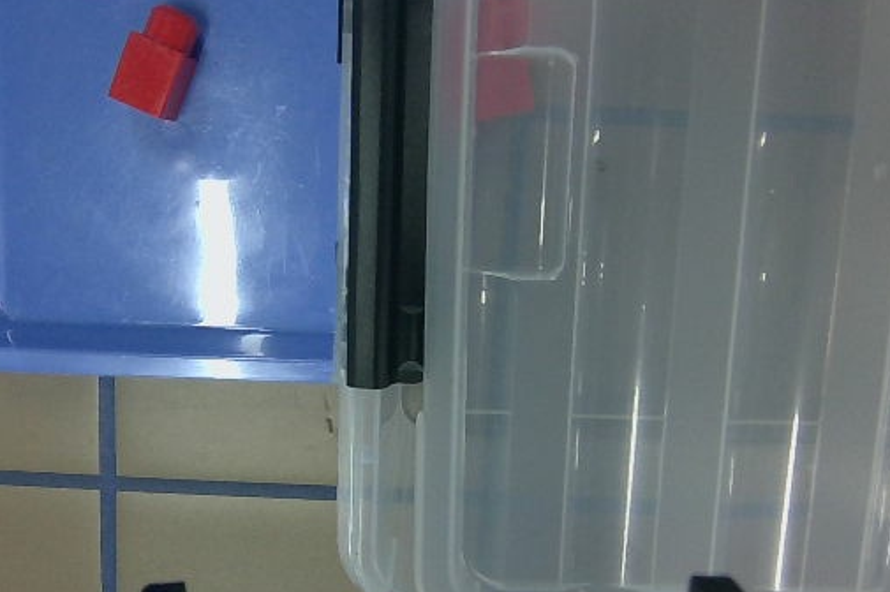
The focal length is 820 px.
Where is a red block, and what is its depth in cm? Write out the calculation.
Location: (150, 81)
Edge pixels: (141, 109), (176, 10)
Size in pixels = sqrt((176 - 141)^2 + (109 - 10)^2) = 105 px
Physical size: about 5.7 cm
Depth = focal length * physical size / size in pixels = 820 * 5.7 / 105 = 44.5 cm
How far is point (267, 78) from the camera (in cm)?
46.4
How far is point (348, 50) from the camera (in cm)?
29.6
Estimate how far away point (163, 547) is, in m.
0.521
